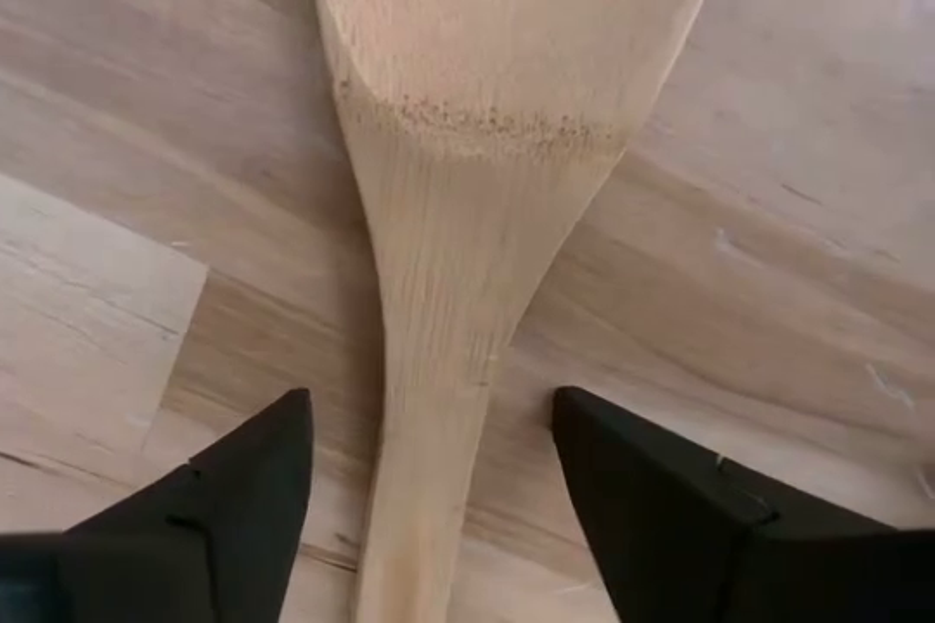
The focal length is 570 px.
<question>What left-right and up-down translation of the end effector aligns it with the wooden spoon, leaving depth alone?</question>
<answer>0.2 in to the right, 2.3 in up.</answer>
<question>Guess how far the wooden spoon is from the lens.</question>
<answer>3.3 in.</answer>
